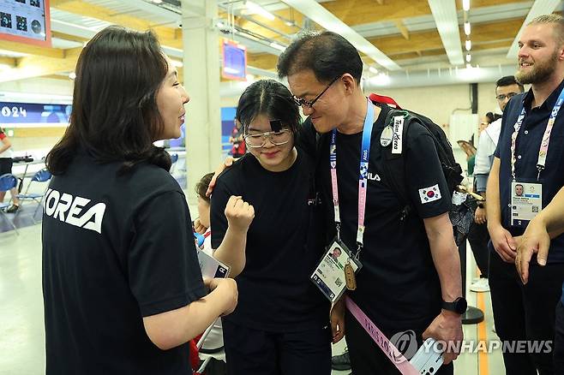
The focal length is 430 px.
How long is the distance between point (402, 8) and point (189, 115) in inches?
158

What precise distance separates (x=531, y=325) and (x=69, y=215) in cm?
171

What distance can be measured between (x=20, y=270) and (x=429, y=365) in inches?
183

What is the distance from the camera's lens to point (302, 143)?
1.59 m

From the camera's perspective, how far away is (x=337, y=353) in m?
2.81

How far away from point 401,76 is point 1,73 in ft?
38.9

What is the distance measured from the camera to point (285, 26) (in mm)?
9117

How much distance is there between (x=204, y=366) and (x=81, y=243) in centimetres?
123

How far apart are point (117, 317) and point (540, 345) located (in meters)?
1.63

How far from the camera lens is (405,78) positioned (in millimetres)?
14211

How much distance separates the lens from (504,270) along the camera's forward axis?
1849 millimetres

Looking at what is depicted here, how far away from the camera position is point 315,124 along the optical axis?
1364 millimetres

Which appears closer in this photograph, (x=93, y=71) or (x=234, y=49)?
(x=93, y=71)

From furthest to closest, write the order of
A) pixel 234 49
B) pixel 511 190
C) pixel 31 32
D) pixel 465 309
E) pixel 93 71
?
pixel 234 49, pixel 31 32, pixel 511 190, pixel 465 309, pixel 93 71

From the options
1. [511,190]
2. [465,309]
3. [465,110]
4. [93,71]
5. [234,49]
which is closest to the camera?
[93,71]

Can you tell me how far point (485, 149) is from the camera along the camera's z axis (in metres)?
3.15

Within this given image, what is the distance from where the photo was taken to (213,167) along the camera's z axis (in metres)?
7.05

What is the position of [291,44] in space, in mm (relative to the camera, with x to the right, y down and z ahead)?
(29, -459, 1363)

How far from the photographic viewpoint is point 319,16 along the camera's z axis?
6.80m

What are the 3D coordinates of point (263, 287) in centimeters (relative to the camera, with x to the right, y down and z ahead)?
(-6, 34, 145)

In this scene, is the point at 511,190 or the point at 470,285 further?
the point at 470,285

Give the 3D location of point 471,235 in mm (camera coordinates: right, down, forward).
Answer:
(1553, 391, 3506)

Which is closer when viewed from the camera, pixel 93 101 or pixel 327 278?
pixel 93 101
